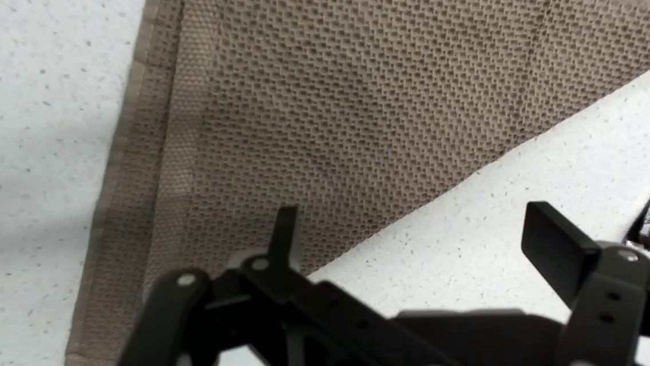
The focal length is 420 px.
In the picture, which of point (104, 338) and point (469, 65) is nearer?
point (469, 65)

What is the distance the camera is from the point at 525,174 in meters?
0.295

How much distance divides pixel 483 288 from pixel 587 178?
114mm

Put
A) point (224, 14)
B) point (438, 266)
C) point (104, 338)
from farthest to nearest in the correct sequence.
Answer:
point (438, 266) > point (104, 338) > point (224, 14)

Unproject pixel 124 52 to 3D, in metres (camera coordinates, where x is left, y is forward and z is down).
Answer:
(0.102, 0.214, -0.067)

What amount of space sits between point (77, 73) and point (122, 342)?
0.567ft

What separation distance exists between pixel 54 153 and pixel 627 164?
1.256 feet

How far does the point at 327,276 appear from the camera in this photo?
295 mm

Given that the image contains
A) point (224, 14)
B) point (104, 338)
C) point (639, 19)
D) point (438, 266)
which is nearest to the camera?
point (224, 14)

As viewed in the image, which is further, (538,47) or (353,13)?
(538,47)

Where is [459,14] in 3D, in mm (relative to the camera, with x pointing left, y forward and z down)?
(-76, 233, -95)

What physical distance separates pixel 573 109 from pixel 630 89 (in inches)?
2.40

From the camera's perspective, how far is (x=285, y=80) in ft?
0.760

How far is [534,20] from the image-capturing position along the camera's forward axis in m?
0.241

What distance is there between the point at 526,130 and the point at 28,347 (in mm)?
340

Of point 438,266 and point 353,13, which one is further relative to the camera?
point 438,266

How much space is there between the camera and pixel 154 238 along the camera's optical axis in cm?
24.8

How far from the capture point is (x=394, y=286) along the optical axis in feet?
1.021

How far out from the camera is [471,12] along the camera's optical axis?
234 millimetres

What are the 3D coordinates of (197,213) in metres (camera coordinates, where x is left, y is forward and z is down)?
(0.076, 0.251, 0.018)

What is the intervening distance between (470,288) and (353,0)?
0.232 m

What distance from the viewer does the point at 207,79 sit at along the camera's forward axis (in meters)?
0.220

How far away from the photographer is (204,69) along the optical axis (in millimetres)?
218
